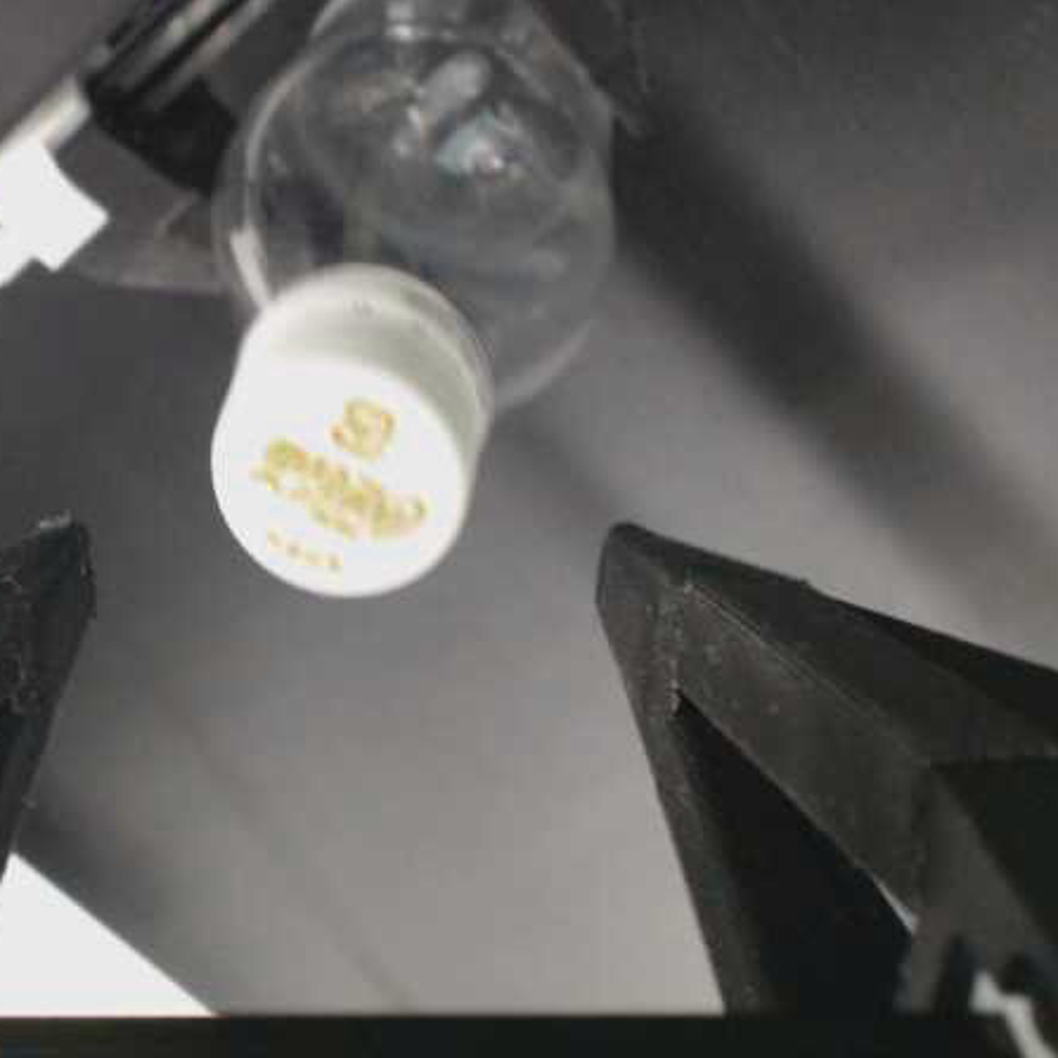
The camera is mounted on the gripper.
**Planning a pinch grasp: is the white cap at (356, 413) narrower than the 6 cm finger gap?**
Yes.

